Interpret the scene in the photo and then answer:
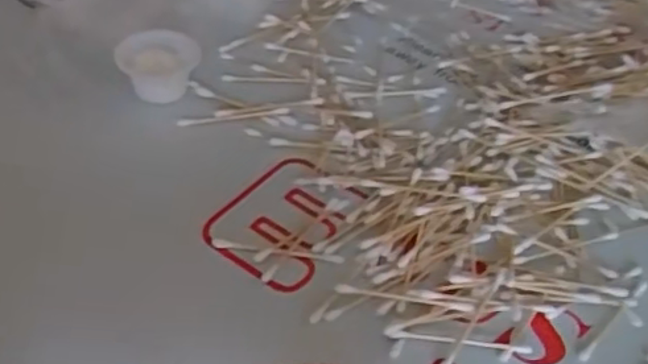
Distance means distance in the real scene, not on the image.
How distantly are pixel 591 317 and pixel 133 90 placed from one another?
0.311 meters

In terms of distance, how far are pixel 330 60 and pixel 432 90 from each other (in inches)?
3.00

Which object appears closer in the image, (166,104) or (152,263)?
(152,263)

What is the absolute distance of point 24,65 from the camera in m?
0.503

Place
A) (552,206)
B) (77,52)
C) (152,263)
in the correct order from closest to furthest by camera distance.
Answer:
(152,263) → (552,206) → (77,52)

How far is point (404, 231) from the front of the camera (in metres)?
0.421

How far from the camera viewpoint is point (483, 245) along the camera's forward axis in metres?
0.421

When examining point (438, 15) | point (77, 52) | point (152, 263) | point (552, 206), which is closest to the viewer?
point (152, 263)

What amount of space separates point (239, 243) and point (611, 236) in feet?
0.715

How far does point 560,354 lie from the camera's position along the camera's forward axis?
385mm

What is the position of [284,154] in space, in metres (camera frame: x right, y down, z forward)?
(-0.025, -0.017, 0.471)

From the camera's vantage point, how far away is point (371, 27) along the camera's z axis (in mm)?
581

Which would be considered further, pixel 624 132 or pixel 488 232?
pixel 624 132

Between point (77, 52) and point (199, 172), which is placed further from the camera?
point (77, 52)

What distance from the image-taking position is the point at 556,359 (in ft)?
1.254

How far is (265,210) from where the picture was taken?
440 mm

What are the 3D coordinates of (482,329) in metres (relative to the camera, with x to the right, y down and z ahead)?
(0.082, 0.076, 0.389)

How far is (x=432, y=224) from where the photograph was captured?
428 mm

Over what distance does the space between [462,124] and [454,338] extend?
171mm

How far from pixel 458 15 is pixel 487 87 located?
0.107 metres

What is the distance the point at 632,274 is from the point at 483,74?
0.190m

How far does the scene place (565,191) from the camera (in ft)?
1.525

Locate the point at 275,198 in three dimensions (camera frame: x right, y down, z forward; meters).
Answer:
(-0.029, 0.010, 0.446)
